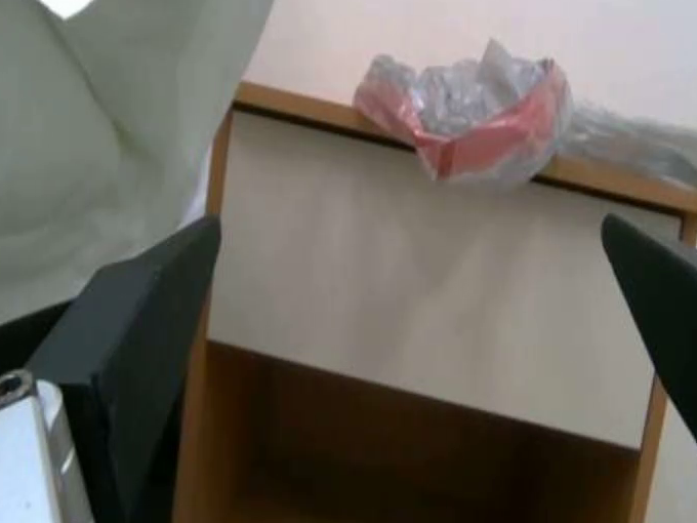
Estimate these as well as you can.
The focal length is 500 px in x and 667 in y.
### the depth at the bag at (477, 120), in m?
0.308 meters

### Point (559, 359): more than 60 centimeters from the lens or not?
no

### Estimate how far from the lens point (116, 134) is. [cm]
27.0 centimeters

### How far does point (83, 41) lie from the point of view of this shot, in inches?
9.0 inches

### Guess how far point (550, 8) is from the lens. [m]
0.679 meters

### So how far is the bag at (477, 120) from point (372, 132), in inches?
3.8 inches

